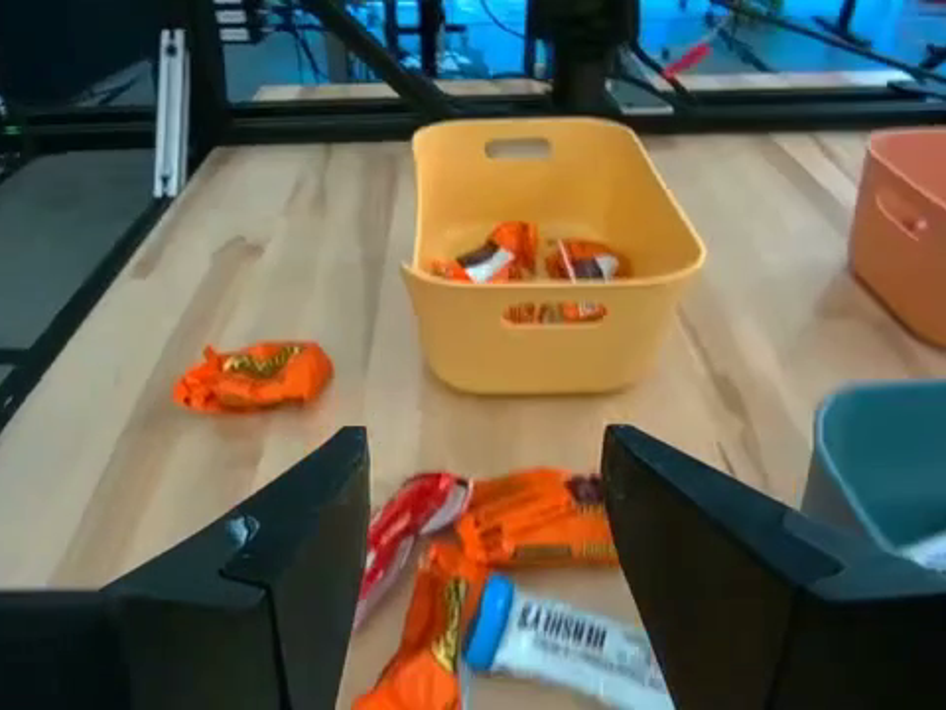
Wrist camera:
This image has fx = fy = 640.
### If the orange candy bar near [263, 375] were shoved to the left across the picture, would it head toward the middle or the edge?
the edge

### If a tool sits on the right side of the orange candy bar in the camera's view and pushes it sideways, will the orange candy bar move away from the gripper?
yes

